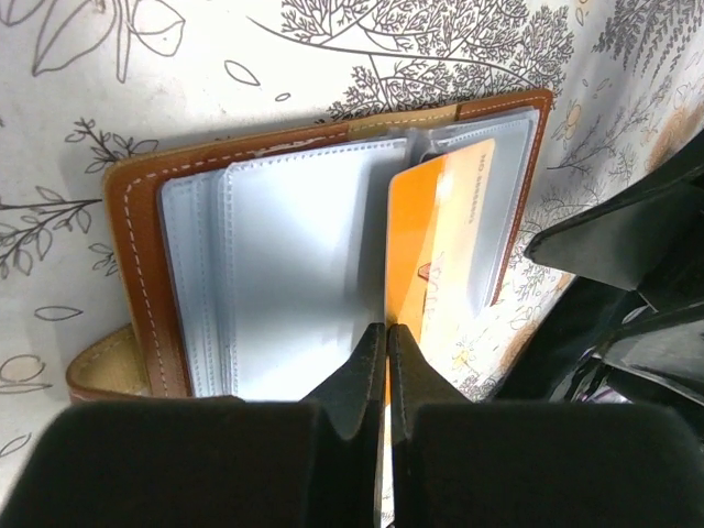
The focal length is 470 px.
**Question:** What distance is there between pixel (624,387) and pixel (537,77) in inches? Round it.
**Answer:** 18 inches

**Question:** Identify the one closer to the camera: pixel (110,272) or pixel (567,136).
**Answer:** Pixel (110,272)

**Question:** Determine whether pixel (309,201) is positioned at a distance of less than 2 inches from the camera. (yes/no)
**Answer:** No

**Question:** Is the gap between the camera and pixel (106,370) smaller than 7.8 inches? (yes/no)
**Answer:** Yes

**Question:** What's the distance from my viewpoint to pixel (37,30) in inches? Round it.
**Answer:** 3 inches

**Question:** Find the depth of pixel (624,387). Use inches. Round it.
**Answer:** 20 inches

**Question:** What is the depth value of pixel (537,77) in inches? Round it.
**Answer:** 7 inches

